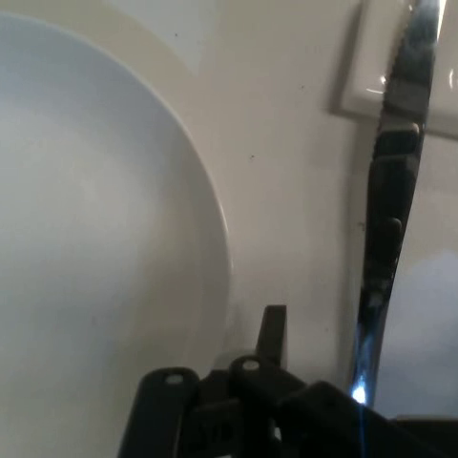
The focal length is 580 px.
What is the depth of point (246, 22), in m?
0.224
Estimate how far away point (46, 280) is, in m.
0.216
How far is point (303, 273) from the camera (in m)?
0.223
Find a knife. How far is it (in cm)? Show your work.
Position in the image: (397, 152)
Edge pixels: (367, 196), (410, 203)
Size in pixels = sqrt((410 - 367)^2 + (203 - 196)^2) = 44 px
Physical size: about 1.6 cm
Distance = focal length * physical size / size in pixels = 580 * 1.6 / 44 = 21.1 cm
